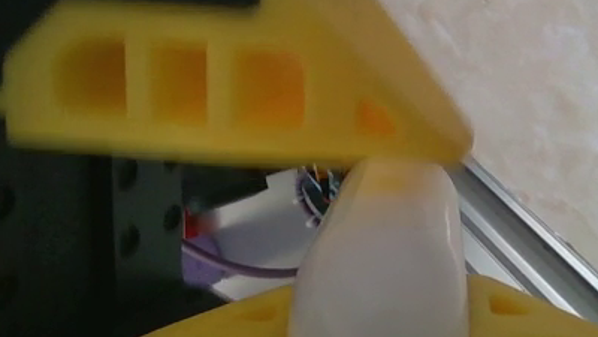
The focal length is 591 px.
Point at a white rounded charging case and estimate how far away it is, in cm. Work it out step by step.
Location: (375, 279)
Edges: (292, 301), (468, 301)
Apparent span = 468 - 292 = 176 px
Real span: about 2.1 cm
Distance = focal length * real span / apparent span = 591 * 2.1 / 176 = 7.1 cm
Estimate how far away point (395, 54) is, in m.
0.089
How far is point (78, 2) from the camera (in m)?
0.077
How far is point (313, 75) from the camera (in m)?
0.080
